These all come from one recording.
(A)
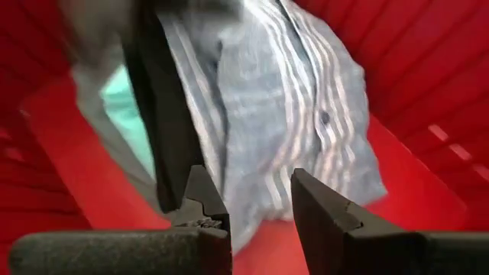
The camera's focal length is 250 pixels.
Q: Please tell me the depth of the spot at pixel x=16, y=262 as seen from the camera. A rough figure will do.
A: 4cm
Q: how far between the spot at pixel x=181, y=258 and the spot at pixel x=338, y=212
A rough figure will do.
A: 5cm
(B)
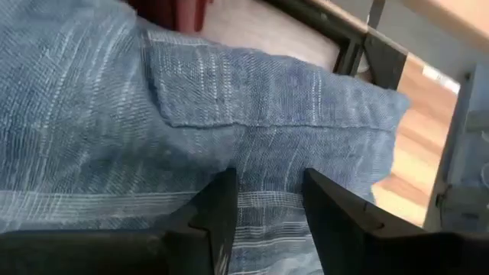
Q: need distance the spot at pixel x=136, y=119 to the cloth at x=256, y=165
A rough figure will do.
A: 5cm
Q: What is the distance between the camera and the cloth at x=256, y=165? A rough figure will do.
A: 11cm
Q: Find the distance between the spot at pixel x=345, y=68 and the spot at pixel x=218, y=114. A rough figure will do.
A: 24cm
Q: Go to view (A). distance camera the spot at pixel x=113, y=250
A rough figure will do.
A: 4cm
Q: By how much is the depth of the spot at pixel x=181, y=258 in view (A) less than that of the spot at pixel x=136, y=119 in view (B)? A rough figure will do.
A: 5cm
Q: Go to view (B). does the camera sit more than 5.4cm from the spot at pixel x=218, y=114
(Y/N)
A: Y
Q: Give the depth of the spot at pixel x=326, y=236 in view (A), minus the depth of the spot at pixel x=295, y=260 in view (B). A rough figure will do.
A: -4cm
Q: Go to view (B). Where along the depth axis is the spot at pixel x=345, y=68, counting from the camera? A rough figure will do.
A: 29cm
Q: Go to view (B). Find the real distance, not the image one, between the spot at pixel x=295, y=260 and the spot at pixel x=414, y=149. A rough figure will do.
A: 29cm
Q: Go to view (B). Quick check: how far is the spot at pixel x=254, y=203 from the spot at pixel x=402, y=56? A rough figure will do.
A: 32cm
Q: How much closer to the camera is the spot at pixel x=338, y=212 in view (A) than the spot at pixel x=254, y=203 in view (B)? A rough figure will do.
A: 4cm
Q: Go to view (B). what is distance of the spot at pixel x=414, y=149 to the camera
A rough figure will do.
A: 32cm
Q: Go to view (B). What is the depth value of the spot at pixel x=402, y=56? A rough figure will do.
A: 32cm
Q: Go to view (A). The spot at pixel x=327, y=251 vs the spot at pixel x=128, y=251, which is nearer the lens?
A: the spot at pixel x=128, y=251
